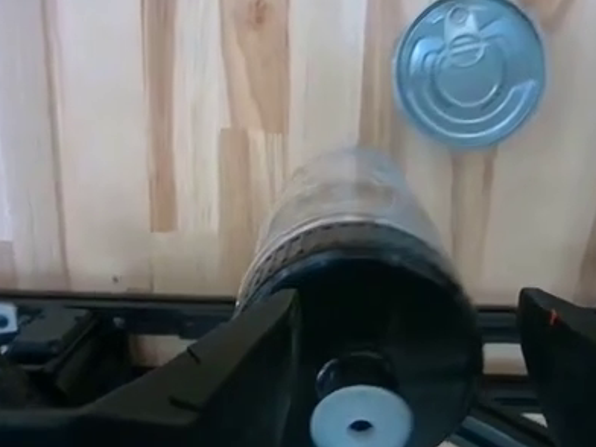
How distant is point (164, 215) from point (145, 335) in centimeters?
8.4
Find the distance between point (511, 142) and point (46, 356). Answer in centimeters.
29.7
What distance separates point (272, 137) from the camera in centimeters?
31.2
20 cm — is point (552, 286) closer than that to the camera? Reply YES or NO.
NO
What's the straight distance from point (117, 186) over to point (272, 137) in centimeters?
10.3
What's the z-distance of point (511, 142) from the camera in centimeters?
30.0
